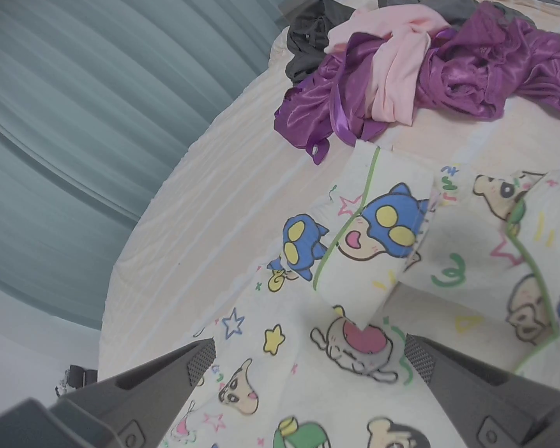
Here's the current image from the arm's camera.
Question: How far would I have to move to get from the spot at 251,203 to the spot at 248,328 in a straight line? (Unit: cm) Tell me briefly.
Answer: About 16.1 cm apart.

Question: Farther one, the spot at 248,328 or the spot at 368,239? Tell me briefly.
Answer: The spot at 248,328 is further.

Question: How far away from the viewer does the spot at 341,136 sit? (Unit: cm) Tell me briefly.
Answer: Estimated at 17.7 cm.

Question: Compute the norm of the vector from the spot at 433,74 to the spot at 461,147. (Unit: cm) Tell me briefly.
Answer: Close to 7.1 cm.

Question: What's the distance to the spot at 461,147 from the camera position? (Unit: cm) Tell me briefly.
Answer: I'd say 12.1 cm.

